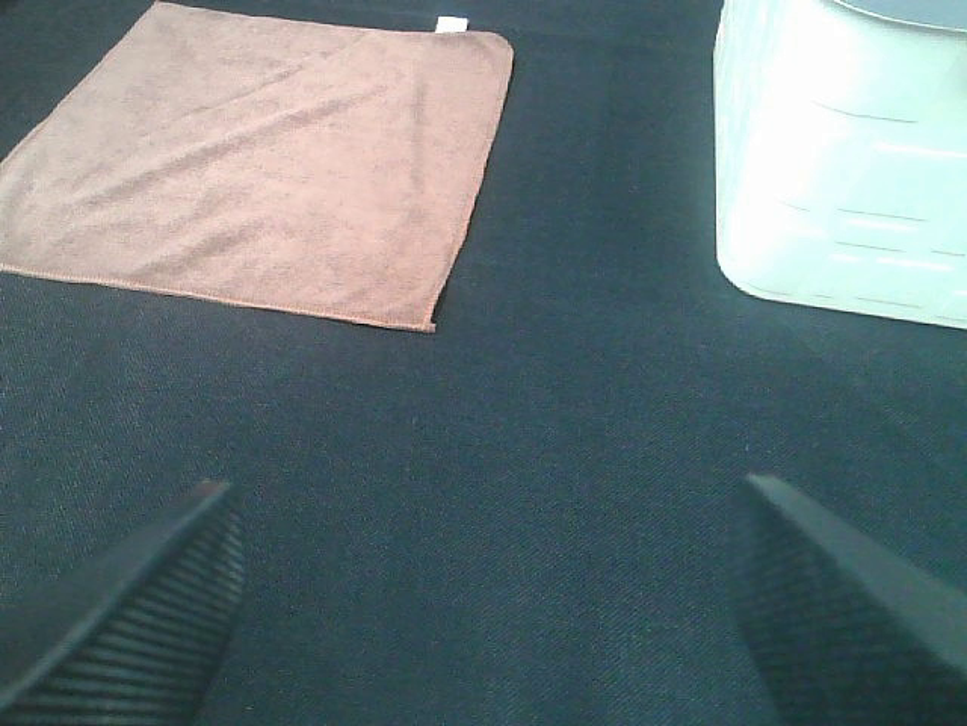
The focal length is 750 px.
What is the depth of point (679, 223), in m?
0.53
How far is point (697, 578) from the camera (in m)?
0.37
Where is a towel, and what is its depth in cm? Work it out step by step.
Pixel: (239, 159)
Edge pixels: (41, 123), (479, 185)
Span in pixels = √((479 - 41)² + (185 - 123)²) = 442 px
Real span ≈ 33.1 cm
Depth = focal length · real span / span in pixels = 750 · 33.1 / 442 = 56.2 cm
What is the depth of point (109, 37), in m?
0.64
